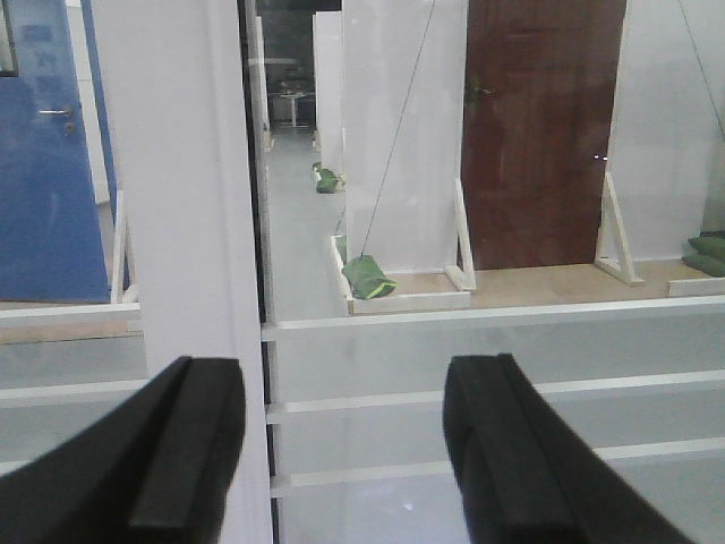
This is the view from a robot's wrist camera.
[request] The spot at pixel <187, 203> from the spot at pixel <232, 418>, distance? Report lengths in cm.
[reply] Approx. 27.9 cm
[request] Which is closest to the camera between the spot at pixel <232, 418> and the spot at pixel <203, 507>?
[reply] The spot at pixel <203, 507>
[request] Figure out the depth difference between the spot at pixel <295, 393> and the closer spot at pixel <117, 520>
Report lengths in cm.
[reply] Approx. 33.0 cm
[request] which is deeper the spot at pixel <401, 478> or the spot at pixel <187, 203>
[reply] The spot at pixel <401, 478>
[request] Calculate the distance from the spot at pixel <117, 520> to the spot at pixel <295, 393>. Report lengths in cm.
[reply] Approx. 33.7 cm
